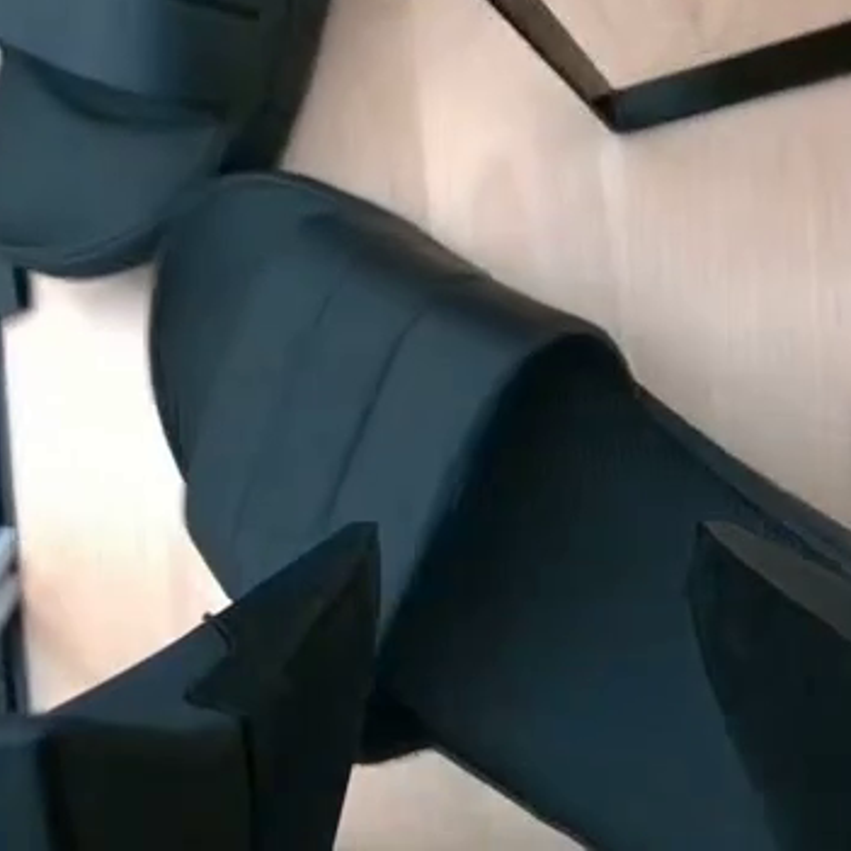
- From the wrist camera view, is the wide strap at (166, 47) on the gripper's left side? Return JSON.
- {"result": true}
- how far forward must the claw go to be level with the wide strap at (166, 47)
(Unit: inches) Return JSON.
- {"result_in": 4.8}
- Gripper vs the wide strap at (166, 47) in the camera picture: move up or move down to point straight at it? Return JSON.
- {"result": "up"}
